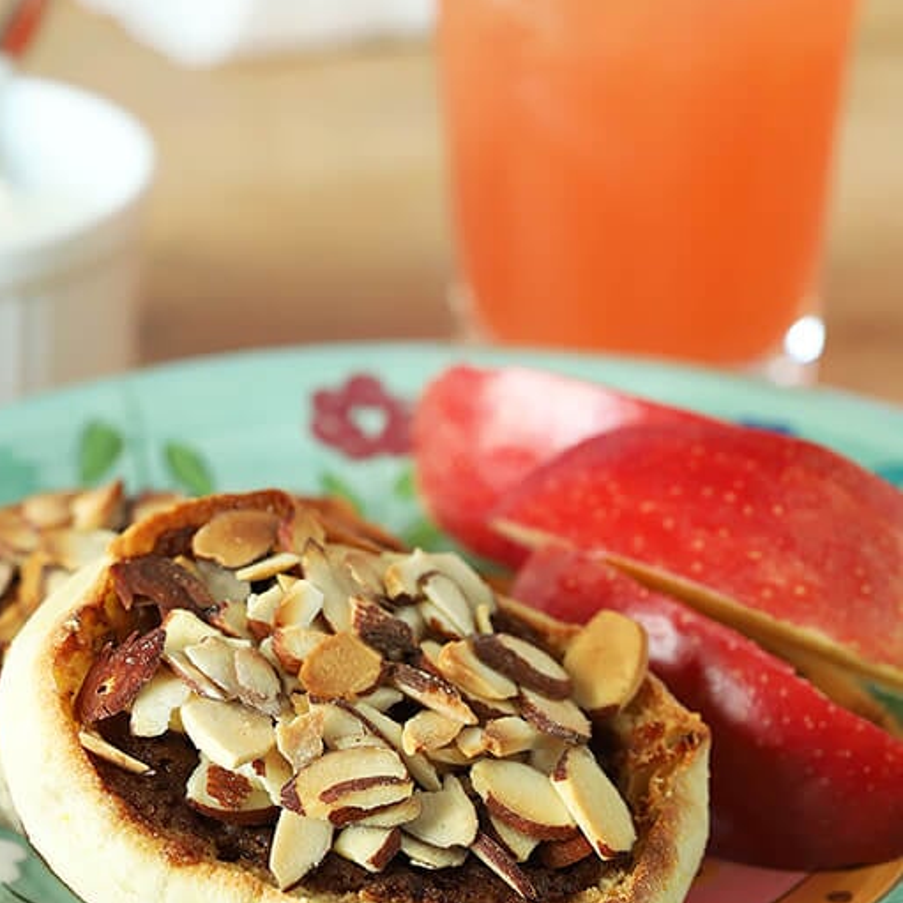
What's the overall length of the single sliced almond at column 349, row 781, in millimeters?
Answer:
16
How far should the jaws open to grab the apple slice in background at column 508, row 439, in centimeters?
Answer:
3
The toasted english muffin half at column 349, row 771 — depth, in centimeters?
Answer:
50
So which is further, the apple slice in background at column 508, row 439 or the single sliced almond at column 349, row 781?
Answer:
apple slice in background
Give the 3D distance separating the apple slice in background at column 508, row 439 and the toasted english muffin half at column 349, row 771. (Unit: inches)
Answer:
4
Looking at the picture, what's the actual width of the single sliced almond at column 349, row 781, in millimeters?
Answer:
9
